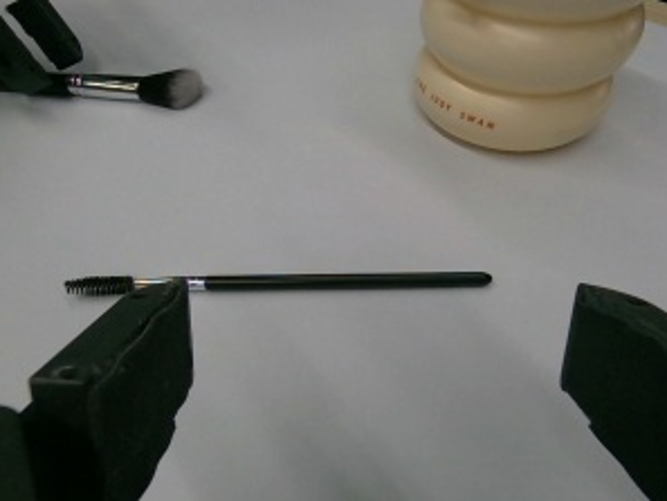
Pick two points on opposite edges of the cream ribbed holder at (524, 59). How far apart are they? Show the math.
Actual span ≈ 8.8 cm
Opposite edges: (418, 76), (611, 76)
Span in the image = 611 − 418 = 193 px
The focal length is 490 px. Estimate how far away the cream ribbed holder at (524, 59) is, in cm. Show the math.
Distance = focal length × actual span / span in the image = 490 × 8.8 / 193 = 22.3 cm
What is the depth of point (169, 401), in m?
0.085
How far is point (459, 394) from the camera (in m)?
0.166
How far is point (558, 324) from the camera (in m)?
0.182
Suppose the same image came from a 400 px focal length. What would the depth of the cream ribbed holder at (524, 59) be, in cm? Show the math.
Distance = focal length × actual span / span in the image = 400 × 8.8 / 193 = 18.2 cm
